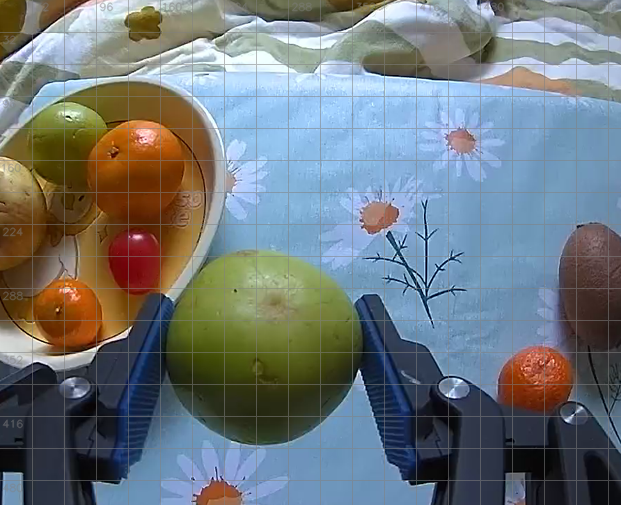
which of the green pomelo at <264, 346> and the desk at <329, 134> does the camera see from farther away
the desk
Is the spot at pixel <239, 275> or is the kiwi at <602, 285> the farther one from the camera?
the kiwi at <602, 285>
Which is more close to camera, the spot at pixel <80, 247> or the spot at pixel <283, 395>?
the spot at pixel <283, 395>
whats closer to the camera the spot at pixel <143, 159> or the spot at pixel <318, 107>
the spot at pixel <143, 159>
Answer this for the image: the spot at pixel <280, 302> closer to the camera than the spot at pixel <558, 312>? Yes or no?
yes
